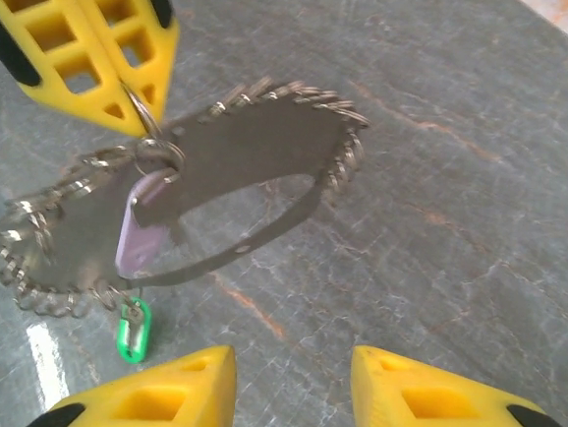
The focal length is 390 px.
How far does the camera sit from the surface at (224, 65)? Answer in a sentence.
Answer: It's roughly 42.8 cm from the lens.
How far away from the viewer does the surface at (161, 407) sit? Answer in a sentence.
Answer: The depth is 7.3 cm.
Quick one: depth of the surface at (173, 404)? Tell me briefly.
Answer: 7.2 cm from the camera.
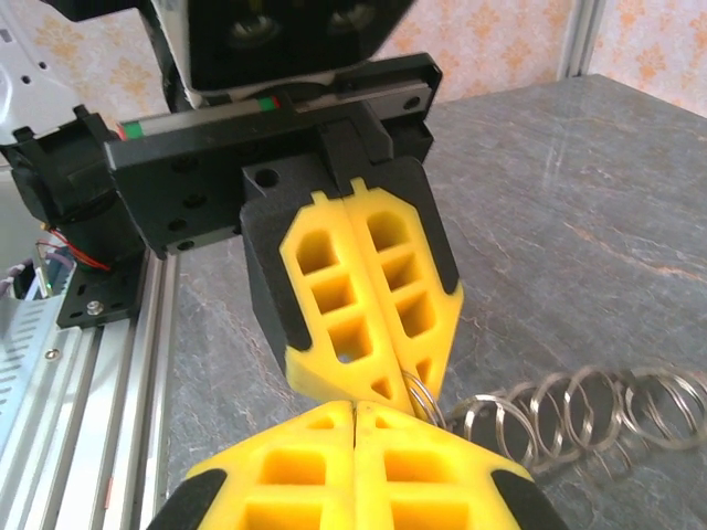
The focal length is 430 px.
How far does the camera sit from the surface at (358, 43)? Answer in a sentence.
Answer: It's roughly 9.9 cm from the lens.
How far away from the viewer does the surface at (630, 505) sit? Answer in a sentence.
Answer: The depth is 23.9 cm.
Quick one: depth of the surface at (132, 22)? Tell me briefly.
Answer: 58.9 cm from the camera.
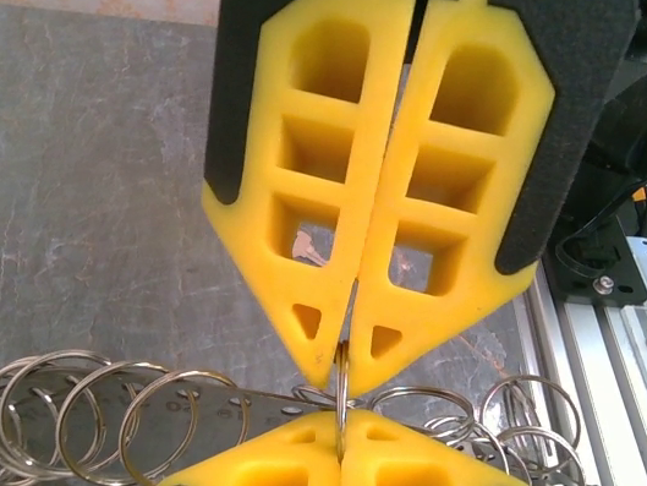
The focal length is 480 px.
How far does the camera sit from the surface at (199, 209)? Answer in a sentence.
Answer: It's roughly 38.5 cm from the lens.
How far away from the viewer does the surface at (132, 309) sit? Answer in a sentence.
Answer: The depth is 32.3 cm.
Quick one: depth of the surface at (486, 108)? Tell me briefly.
Answer: 7.4 cm from the camera.
